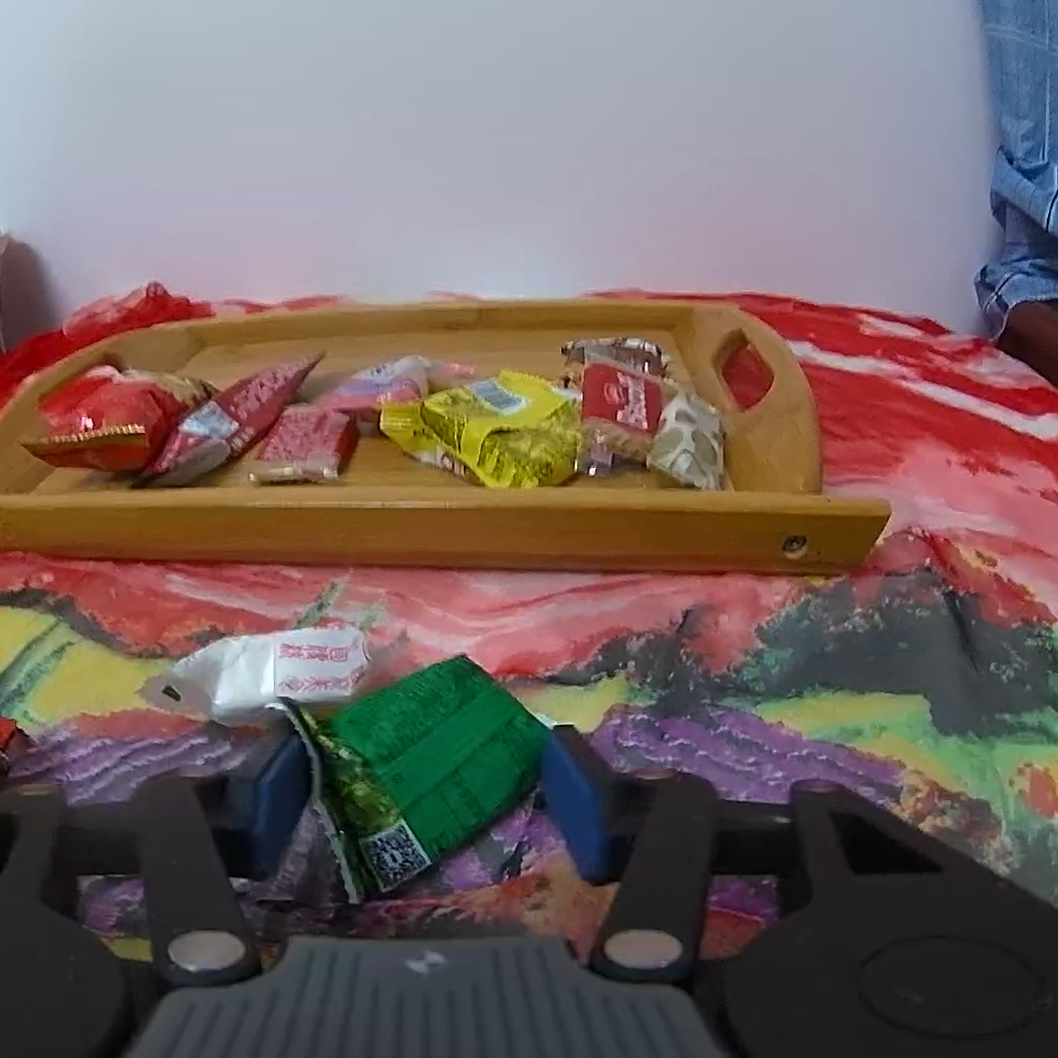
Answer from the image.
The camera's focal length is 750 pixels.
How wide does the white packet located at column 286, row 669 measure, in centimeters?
1.7 centimeters.
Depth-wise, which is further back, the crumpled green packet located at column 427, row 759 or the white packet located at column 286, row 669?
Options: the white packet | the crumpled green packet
the white packet
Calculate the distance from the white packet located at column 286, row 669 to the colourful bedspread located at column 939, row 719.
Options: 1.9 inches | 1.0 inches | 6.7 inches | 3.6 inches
6.7 inches
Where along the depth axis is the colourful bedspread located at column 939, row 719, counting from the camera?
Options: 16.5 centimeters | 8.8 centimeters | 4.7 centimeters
16.5 centimeters
